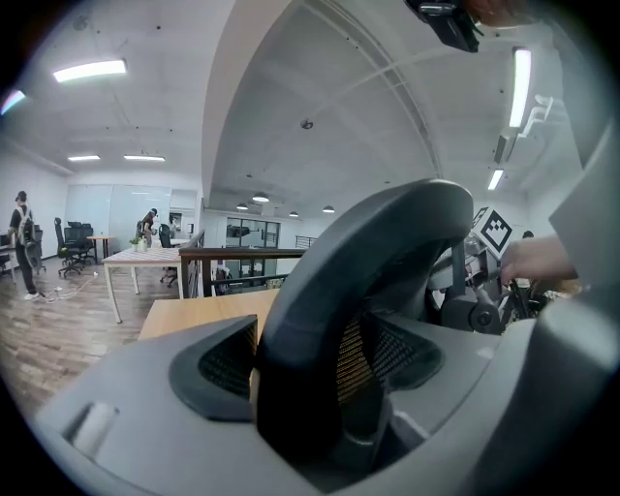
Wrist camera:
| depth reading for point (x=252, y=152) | 347 cm |
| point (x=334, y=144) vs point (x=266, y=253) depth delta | 198 cm |
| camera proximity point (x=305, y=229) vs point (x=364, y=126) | point (x=364, y=126) |
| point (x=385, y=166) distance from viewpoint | 376 cm |
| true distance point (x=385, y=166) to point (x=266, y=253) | 440 cm |
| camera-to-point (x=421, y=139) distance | 226 cm |
